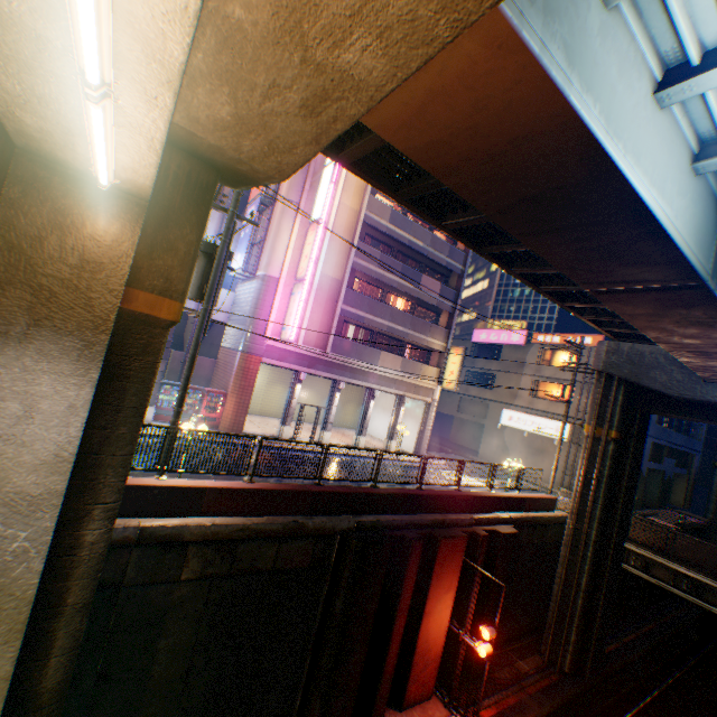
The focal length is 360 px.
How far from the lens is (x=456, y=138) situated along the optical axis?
4.58 meters

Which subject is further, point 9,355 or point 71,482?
point 71,482

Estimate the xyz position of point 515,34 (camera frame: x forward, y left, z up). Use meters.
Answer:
(3.16, -1.39, 2.86)

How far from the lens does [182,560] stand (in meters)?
8.69

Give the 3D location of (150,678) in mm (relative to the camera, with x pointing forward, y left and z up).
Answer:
(8570, 4968, -7646)

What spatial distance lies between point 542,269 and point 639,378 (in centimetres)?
905

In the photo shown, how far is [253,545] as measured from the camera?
31.7 ft

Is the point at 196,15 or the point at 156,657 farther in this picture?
the point at 156,657

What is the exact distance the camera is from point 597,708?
52.2 feet

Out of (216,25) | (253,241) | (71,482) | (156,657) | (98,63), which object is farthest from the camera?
(253,241)

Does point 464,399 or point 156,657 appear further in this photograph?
point 464,399

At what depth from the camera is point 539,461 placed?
30.4 meters

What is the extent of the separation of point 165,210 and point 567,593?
2160cm

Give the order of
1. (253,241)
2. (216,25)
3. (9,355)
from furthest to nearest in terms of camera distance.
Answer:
(253,241) → (9,355) → (216,25)

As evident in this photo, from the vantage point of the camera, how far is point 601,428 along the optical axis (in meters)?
17.1

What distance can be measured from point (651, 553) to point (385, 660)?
1336 cm

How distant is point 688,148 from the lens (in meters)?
5.58

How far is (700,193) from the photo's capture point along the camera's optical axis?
6.07 metres

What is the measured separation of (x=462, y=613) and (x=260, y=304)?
56.1 ft

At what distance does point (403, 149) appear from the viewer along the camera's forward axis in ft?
16.5

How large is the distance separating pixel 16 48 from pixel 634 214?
7077 millimetres

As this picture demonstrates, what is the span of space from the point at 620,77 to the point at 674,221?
8.37 feet

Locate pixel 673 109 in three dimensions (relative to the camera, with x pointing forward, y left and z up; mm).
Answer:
(5070, -4460, 3525)
